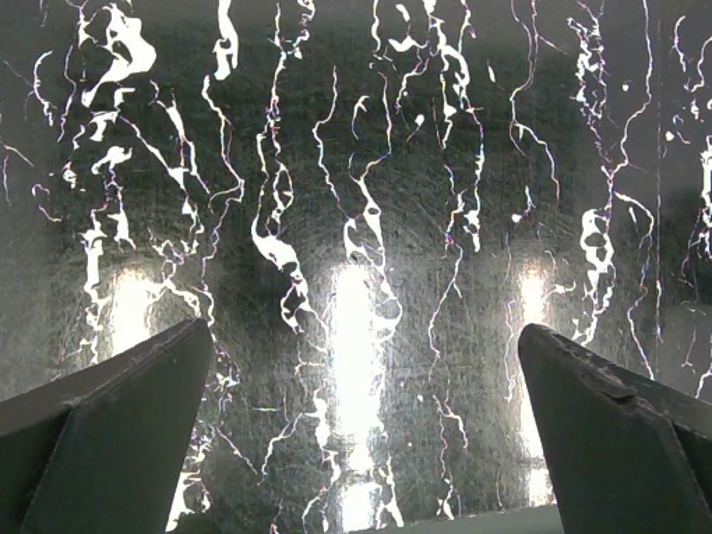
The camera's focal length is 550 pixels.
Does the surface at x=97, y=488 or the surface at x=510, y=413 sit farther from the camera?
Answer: the surface at x=510, y=413
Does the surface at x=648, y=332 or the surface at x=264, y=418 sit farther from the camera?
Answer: the surface at x=648, y=332
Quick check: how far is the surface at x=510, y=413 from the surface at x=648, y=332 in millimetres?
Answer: about 119 millimetres
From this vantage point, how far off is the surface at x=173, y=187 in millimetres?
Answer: about 312 millimetres
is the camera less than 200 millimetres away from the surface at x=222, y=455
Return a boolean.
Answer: false
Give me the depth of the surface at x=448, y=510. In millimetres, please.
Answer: about 349 millimetres
